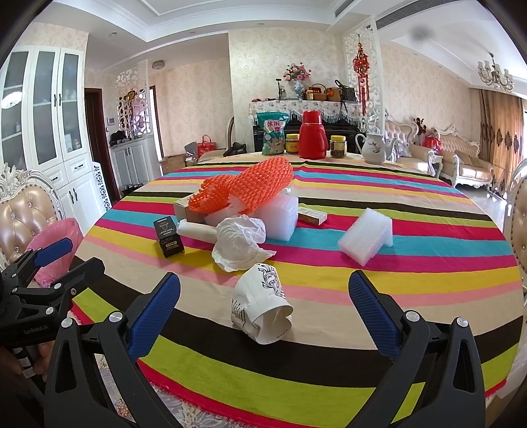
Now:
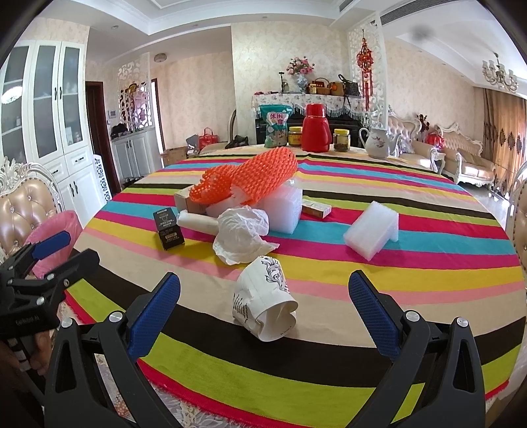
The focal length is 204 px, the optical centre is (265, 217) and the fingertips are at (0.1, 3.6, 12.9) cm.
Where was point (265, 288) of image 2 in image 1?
[261, 293]
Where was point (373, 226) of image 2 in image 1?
[367, 232]
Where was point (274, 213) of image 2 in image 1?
[271, 221]
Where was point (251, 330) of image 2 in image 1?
[249, 333]
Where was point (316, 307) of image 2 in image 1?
[311, 311]
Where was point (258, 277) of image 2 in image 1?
[254, 283]
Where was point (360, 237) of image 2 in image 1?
[354, 243]
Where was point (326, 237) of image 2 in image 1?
[321, 244]
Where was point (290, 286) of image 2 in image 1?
[286, 292]
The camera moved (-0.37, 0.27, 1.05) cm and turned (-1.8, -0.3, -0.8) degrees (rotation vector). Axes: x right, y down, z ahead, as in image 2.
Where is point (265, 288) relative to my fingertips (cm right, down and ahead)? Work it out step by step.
In image 1: (261, 293)
Lens distortion: small
Without the rotation = (261, 293) rotated by (1.8, 0.3, 0.8) degrees = (261, 286)
Parallax in x = 261 - 265 = -4 px, too small to triangulate
Depth by eye ≈ 17.5 cm
Right of the camera ≈ 0.0 cm
Down from the camera ≈ 6.3 cm
Offset = (right, down, depth) - fingertips = (0.0, 6.3, 17.5) - (0.1, 3.6, 12.9) = (-0.1, 2.7, 4.6) cm
Between the fingers? no
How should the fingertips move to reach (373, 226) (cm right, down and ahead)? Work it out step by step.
In image 1: (367, 232)
Lens distortion: too large to triangulate
Depth by eye ≈ 26.8 cm
Right of the camera ≈ 15.8 cm
Down from the camera ≈ 1.2 cm
Offset = (right, down, depth) - fingertips = (15.8, 1.2, 26.8) - (0.1, 3.6, 12.9) = (15.7, -2.4, 13.9) cm
Between the fingers? no
